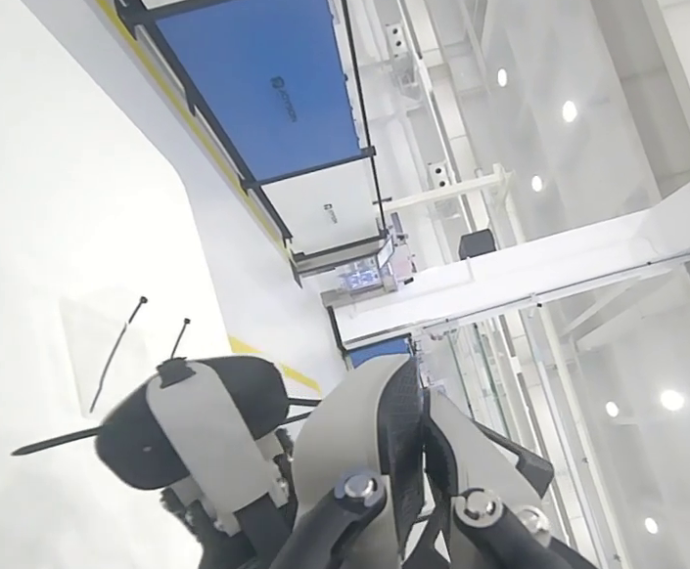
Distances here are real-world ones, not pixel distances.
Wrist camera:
Distance from point x=148, y=79 to point x=49, y=309?
I'd say 1.84m.
Distance from point x=507, y=365 to point x=686, y=19?
I'd say 3.17m.
Distance from point x=381, y=488 to point x=681, y=373?
I'd say 4.23m.
what depth is point x=507, y=365 at
Estimated at 4.57m.
Need the closer of point x=686, y=19 and point x=49, y=309 to the camera.
Point x=49, y=309, I think.
From this vantage point, how far off is point x=5, y=105?
Point x=5, y=105 sits about 0.39m away.
Is it point x=381, y=488 or point x=148, y=79 that's closer to the camera?
Point x=381, y=488 is nearer the lens.
Estimate how far from the lens point x=681, y=373 is.
Looks like 3.16m.
